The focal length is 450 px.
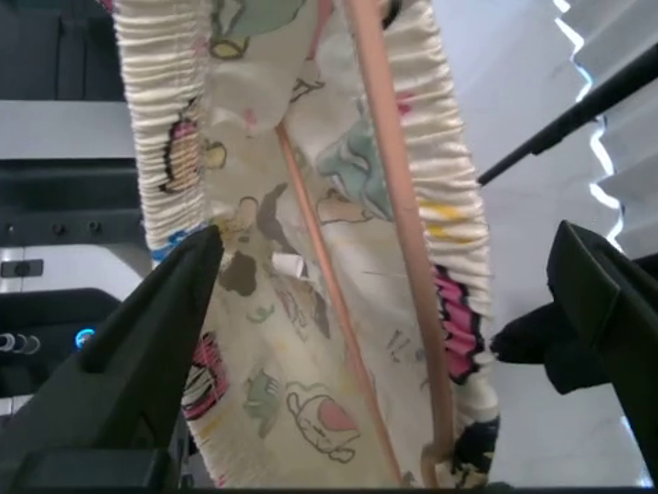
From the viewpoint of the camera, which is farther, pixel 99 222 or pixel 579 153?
pixel 579 153

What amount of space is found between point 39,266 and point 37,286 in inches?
0.56

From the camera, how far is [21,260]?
332mm

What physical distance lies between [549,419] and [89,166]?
1.30m

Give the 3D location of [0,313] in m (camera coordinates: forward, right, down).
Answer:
(0.324, -0.234, 0.048)

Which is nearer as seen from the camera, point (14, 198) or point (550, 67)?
point (14, 198)

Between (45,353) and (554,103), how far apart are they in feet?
5.52

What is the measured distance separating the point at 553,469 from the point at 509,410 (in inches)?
7.78

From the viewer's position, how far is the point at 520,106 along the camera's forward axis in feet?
4.93

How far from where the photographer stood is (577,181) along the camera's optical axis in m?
1.47

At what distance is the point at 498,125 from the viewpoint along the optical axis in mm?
1462

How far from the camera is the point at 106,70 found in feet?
1.21

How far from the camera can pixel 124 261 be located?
33.9 centimetres

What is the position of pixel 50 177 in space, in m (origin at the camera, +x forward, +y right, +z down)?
(0.344, -0.212, -0.053)

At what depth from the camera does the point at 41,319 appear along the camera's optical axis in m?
0.33

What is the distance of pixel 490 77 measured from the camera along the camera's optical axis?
1.51m

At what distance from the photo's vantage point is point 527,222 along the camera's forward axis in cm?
138.9

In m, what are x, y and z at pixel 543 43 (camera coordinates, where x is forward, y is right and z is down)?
(1.603, 0.808, -0.767)

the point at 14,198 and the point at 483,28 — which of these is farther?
the point at 483,28

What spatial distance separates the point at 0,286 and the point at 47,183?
0.08 metres

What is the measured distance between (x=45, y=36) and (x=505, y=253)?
1263 millimetres
